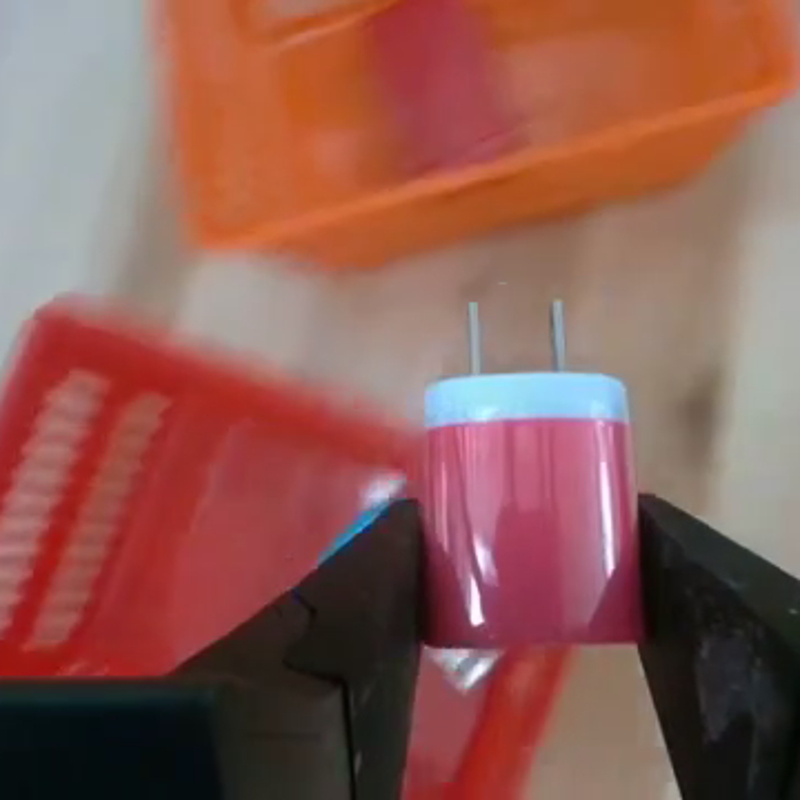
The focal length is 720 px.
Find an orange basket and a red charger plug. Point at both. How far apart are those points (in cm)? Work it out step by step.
Orange basket: at (638, 152), depth ≈ 18.2 cm
Red charger plug: at (525, 523), depth ≈ 8.8 cm
Difference across the image ≈ 8.7 cm
Depth difference = 18.2 − 8.8 = 9.4 cm
Total distance = √(difference across the image² + depth difference²) = √(8.7² + 9.4²) = 12.8 cm
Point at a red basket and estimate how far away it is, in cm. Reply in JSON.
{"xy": [130, 534], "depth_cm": 22.6}
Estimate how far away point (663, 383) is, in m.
0.212
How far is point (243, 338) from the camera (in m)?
0.236
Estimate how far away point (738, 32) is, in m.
0.190
